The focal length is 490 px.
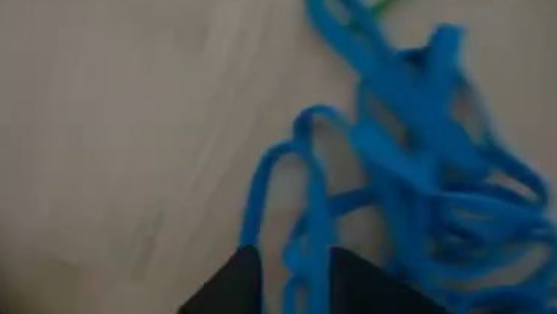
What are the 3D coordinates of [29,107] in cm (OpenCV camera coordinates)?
(-8.6, -1.7, 16.5)

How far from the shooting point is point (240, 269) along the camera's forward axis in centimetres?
9.1

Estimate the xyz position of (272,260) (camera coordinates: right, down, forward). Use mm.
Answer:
(-2, 32, 152)

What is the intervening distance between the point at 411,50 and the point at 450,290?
7.3 cm

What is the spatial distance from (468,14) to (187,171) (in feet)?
0.33

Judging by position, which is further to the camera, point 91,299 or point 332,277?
point 91,299

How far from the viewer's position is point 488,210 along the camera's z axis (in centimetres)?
13.9

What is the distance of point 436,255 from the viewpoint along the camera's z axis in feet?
0.47

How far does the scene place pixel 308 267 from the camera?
0.14 m

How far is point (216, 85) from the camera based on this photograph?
161mm

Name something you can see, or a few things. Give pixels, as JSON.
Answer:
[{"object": "blue rubber bands", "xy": [433, 210]}]

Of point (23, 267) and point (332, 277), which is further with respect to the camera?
point (23, 267)

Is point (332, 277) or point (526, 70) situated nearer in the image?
point (332, 277)

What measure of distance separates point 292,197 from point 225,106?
1.44 inches

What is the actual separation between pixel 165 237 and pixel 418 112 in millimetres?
87

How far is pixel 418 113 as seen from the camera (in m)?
0.14

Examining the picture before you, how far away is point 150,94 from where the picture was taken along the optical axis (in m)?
0.16

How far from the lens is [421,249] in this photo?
14.0 cm
